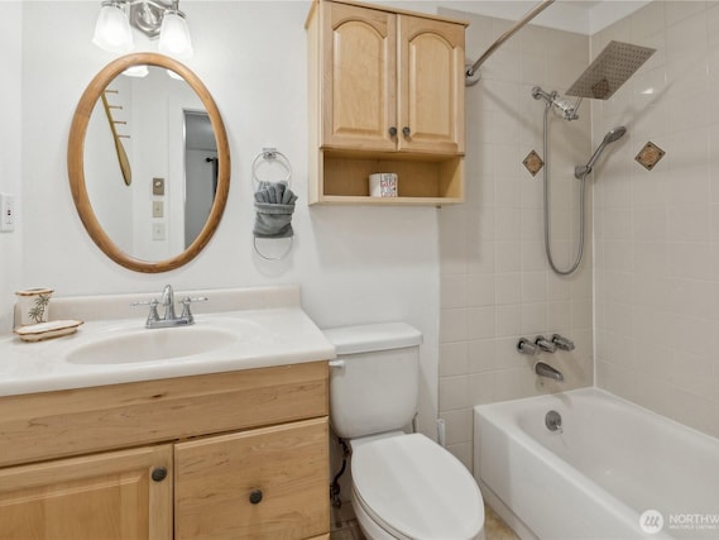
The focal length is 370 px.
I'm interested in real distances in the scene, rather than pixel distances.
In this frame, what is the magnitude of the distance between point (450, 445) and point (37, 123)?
2075 millimetres

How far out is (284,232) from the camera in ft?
4.79

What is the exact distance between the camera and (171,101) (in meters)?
1.36

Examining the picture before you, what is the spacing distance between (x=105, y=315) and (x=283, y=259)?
2.15 feet

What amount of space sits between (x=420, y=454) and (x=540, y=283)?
3.53 ft

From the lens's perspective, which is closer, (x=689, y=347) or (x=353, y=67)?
(x=353, y=67)

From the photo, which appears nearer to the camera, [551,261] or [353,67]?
[353,67]

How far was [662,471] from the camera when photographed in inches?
61.7

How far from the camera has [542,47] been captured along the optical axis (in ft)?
6.09

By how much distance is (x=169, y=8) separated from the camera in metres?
1.30

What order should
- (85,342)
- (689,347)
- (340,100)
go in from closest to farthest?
(85,342)
(340,100)
(689,347)

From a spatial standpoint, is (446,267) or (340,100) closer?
(340,100)

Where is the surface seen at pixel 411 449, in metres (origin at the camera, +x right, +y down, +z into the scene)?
(0.18, 0.63, 1.32)

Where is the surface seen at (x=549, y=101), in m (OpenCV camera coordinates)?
(0.85, -0.76, 1.71)

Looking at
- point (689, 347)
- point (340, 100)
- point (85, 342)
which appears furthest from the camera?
point (689, 347)

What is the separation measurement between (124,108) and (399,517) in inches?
63.4

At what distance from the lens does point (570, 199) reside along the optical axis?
193 centimetres

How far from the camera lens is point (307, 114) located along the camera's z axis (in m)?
1.52

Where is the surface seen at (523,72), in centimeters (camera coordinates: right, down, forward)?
(79, -95, 182)

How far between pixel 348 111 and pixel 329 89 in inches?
3.9

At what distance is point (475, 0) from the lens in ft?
5.62

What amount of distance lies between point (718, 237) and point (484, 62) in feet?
3.91

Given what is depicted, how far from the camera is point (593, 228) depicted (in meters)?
1.97
